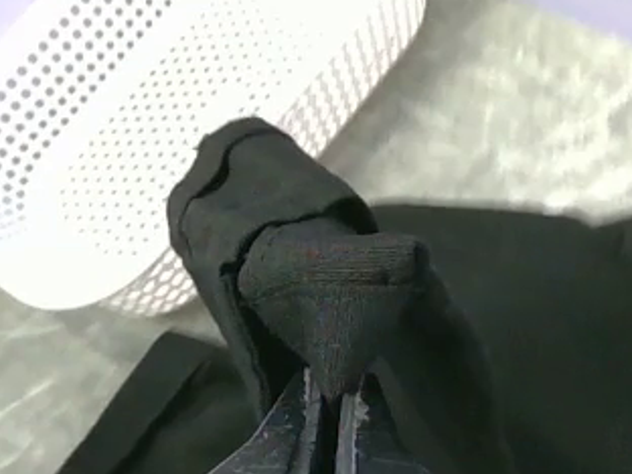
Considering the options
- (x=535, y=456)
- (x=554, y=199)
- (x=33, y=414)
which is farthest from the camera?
(x=33, y=414)

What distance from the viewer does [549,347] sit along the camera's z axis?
40.3cm

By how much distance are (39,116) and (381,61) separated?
0.259 m

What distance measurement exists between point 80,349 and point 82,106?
192mm

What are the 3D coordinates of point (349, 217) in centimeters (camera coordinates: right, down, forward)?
(0.6, -0.3, 14.0)

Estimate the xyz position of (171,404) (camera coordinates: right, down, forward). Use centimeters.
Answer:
(-8.2, 9.5, 45.4)

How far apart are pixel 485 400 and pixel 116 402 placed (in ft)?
1.178

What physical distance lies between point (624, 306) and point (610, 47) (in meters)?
0.182

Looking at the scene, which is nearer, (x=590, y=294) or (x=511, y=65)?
(x=590, y=294)

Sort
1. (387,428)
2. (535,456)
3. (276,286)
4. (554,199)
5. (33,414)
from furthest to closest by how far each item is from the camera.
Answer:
1. (33,414)
2. (554,199)
3. (535,456)
4. (276,286)
5. (387,428)

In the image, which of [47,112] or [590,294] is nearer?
[590,294]

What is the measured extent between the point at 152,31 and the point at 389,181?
24.7 cm

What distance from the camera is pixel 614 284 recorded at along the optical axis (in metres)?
0.400

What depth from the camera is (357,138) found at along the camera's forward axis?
53.2cm

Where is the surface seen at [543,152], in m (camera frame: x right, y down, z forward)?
(0.137, -0.050, 0.473)

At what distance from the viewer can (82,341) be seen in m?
0.545

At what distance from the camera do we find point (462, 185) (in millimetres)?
485

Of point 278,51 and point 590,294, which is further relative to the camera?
point 278,51

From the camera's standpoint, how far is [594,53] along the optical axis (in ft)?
1.614

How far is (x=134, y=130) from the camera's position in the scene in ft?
1.989

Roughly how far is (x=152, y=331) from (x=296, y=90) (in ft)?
0.607

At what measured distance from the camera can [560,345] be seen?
40.1 centimetres

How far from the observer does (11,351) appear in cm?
56.6
